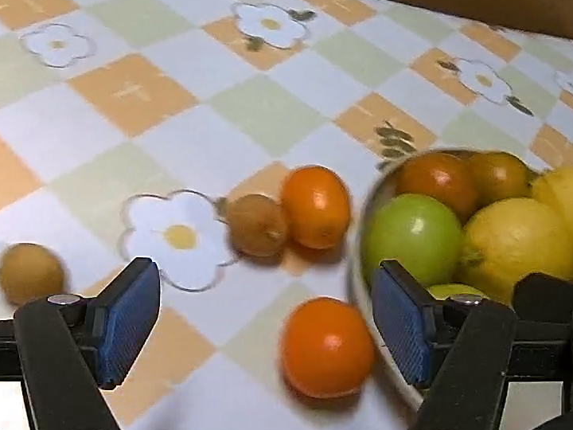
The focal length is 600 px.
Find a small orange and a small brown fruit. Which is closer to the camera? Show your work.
Small orange: pixel (327, 349), depth: about 21.7 cm
Small brown fruit: pixel (257, 220), depth: about 26.3 cm
Comparison: 21.7 < 26.3
Answer: small orange
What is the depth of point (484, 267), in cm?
25.1
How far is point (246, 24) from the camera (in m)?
0.42
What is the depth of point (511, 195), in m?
0.30
